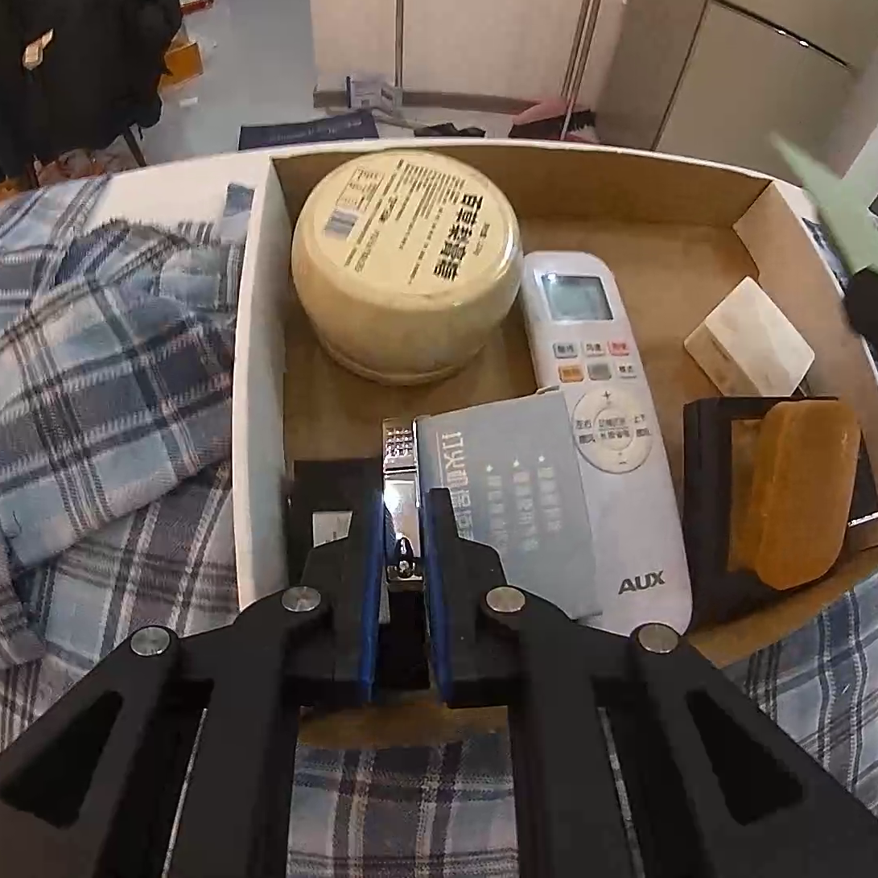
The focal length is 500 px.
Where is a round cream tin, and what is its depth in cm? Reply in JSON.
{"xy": [408, 263], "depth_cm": 13.3}
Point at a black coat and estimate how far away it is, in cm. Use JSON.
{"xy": [42, 42], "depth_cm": 69.8}
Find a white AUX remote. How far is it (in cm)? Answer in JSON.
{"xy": [605, 412], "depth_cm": 14.9}
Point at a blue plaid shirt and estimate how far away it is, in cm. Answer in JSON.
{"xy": [26, 396], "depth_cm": 14.1}
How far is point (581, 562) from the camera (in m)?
0.113
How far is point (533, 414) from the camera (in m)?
0.133
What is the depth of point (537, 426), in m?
0.131
